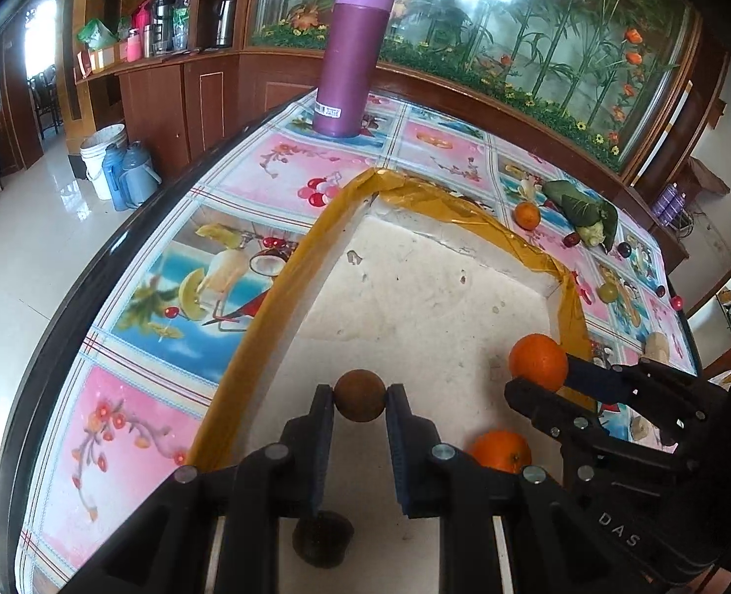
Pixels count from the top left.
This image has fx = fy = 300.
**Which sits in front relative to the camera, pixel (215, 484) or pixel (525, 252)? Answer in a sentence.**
Pixel (215, 484) is the nearer one.

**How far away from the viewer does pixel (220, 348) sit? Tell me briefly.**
Around 6.1 inches.

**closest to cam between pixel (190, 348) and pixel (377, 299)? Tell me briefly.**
Pixel (190, 348).

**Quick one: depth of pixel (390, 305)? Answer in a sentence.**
The depth is 7.6 inches.

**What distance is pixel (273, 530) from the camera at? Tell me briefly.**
Close to 1.9 inches.

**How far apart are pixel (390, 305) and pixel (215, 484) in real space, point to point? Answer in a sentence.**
They're about 5.9 inches apart.

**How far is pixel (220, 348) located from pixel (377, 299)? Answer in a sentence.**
My estimate is 4.0 inches.

